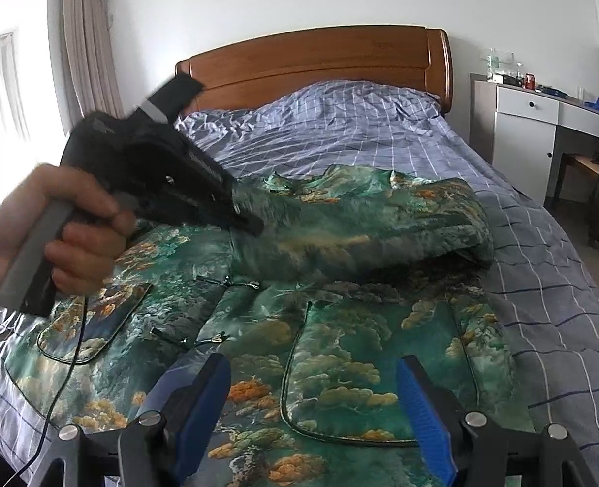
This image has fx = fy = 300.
Q1. what is distance of the green jacket located at (318, 330) to the camera
Reply in plain English. It may not be in the frame, in which case answer "missing".
A1. Roughly 0.235 meters from the viewpoint.

Q2. For the log: distance between pixel (276, 252) and pixel (414, 110)? Reply in plain English.
A2. About 1.256 meters.

Q3. At what distance from the camera does the bed located at (564, 280) appear? Reply in plain English. It may not be in the frame, in which case answer "missing".
A3. 0.258 meters, roughly.

